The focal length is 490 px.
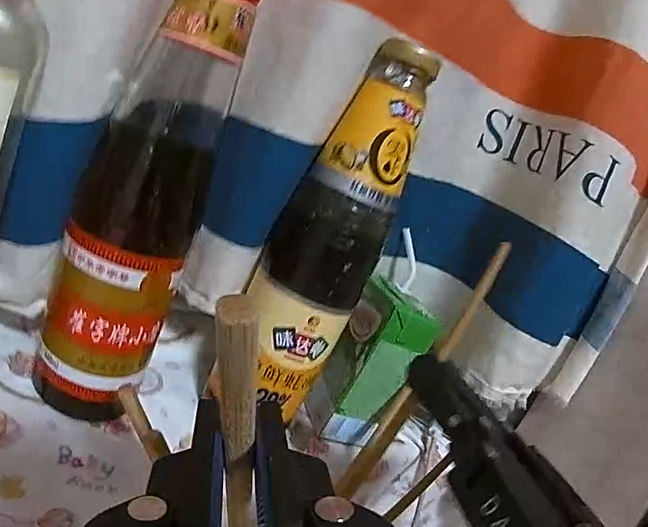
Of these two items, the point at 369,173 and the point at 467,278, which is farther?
the point at 467,278

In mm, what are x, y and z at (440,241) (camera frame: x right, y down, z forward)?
(89, -17, 362)

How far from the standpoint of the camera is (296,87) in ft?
0.77

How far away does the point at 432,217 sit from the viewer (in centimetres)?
35.0

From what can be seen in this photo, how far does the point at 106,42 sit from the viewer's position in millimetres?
181

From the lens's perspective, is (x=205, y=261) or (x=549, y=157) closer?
(x=205, y=261)

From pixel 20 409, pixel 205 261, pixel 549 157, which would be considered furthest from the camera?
pixel 549 157

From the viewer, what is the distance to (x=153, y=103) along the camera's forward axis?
0.19 meters

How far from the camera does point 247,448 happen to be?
0.347ft

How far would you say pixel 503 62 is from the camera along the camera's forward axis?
312 mm

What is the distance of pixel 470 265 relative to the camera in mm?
356

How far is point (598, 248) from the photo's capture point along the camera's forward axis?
293 millimetres

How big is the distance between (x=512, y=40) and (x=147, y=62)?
25.5 cm

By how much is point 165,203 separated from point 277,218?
7.4 cm

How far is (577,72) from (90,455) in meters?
0.38

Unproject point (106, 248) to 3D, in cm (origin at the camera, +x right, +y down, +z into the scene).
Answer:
(-9.4, -0.7, 19.6)

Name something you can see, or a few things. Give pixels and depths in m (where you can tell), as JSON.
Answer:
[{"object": "yellow-labelled bottle", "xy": [337, 244], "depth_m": 0.249}, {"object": "chopstick", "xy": [236, 363]}, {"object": "red-capped dark bottle", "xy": [148, 205], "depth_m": 0.200}]

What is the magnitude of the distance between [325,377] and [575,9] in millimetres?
333
